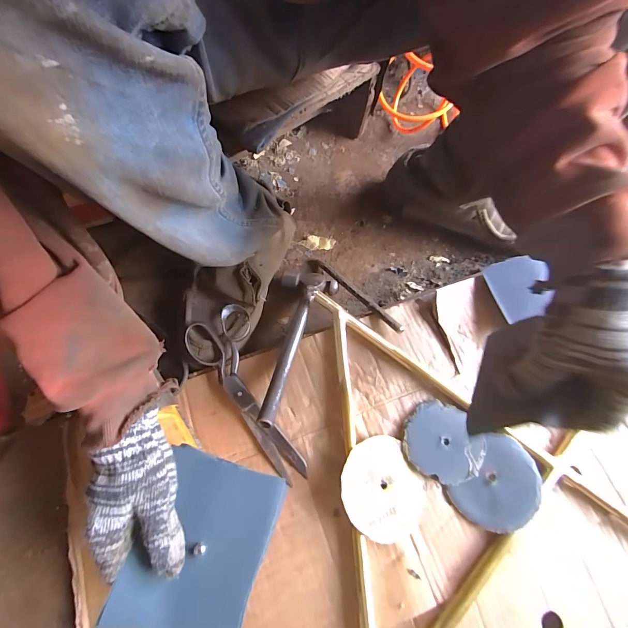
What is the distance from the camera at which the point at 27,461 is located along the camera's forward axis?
0.396 meters

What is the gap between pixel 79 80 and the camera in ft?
0.461

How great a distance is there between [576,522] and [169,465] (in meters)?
0.463

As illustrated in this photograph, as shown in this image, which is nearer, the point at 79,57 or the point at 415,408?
the point at 79,57

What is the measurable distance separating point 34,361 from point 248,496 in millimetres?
218

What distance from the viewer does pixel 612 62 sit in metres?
0.224

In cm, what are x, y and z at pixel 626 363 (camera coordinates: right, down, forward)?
(22.2, 3.5, 22.9)

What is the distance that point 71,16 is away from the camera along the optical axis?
116 mm

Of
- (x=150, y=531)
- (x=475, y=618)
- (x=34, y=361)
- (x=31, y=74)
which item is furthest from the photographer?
(x=475, y=618)

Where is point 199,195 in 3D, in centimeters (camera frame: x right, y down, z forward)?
(-9.4, -9.7, 26.4)

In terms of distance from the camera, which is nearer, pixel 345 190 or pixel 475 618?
pixel 475 618

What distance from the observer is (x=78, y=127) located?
0.495 feet

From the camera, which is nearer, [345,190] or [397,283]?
[397,283]

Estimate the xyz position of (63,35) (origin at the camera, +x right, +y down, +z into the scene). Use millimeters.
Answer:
(-95, -106, 123)

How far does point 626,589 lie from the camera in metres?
0.360

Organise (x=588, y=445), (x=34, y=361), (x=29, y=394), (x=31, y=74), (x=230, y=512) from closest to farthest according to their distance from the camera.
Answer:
(x=31, y=74) → (x=34, y=361) → (x=230, y=512) → (x=588, y=445) → (x=29, y=394)

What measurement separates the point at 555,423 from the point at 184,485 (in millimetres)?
344

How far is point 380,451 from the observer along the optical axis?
15.89 inches

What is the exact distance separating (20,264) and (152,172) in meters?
0.117

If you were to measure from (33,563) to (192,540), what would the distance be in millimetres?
228

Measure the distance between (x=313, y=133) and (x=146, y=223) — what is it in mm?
515

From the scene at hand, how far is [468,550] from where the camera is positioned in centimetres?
36.9

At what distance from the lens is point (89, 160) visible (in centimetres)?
16.4
